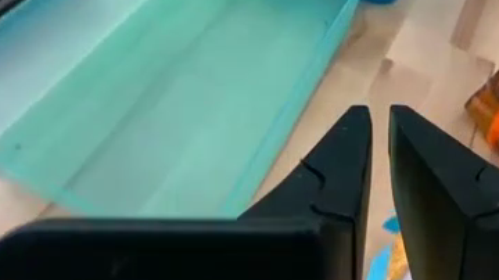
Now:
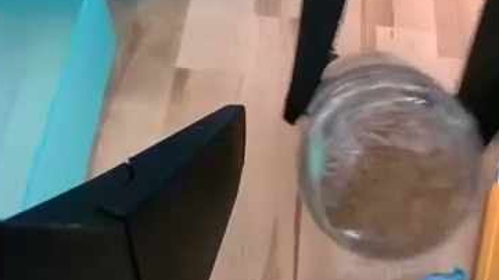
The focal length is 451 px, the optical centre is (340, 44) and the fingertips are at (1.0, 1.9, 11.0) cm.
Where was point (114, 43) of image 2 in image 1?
[348, 27]
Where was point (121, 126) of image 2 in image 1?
[338, 80]
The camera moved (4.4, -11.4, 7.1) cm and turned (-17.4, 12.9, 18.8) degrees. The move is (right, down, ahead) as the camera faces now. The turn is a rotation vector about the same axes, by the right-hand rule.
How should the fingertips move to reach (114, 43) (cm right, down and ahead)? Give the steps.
Match in image 1: (348, 27)
Lens distortion: small
Corrected for the turn = (348, 27) rotated by (17.4, -12.9, -18.8) degrees = (213, -101)
Disparity in y = -101 - 43 = -144 px
Pixels from centre = -101 - 44 = -145 px
Depth = (focal length · move down - pixels from centre · move ahead) / disparity = (451 · (-11.4) - (-145) · 7.1) / (-144) = (-5141.4 - (-1029.5)) / (-144) = -4111.9 / (-144) = 28.6 cm
Right of the camera = (x - centre x) · depth / focal length = (114 - 340) · 28.6 / 451 = -14.3 cm
Down from the camera = (y - centre y) · depth / focal length = (43 - 44) · 28.6 / 451 = -0.1 cm
From the fingertips = (right, down, depth) - fingertips = (-14.3, -0.1, 28.6) - (1.0, 1.9, 11.0) = (-15.3, -2.0, 17.6) cm
Would closing now pinch that exact spot? no
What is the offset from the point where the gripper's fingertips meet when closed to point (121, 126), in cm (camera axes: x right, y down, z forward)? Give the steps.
Match in image 1: (338, 80)
Lens distortion: small
Corrected for the turn = (338, 80) rotated by (17.4, -12.9, -18.8) degrees = (224, -42)
Disparity in y = -42 - 126 = -168 px
Pixels from centre = -42 - 44 = -86 px
Depth = (focal length · move down - pixels from centre · move ahead) / disparity = (451 · (-11.4) - (-86) · 7.1) / (-168) = (-5141.4 - (-610.6)) / (-168) = -4530.8 / (-168) = 27.0 cm
Right of the camera ≈ -13.3 cm
Down from the camera ≈ 5.0 cm
From the fingertips = (right, down, depth) - fingertips = (-13.3, 5.0, 27.0) - (1.0, 1.9, 11.0) = (-14.3, 3.1, 16.0) cm
Would closing now pinch that exact spot? no
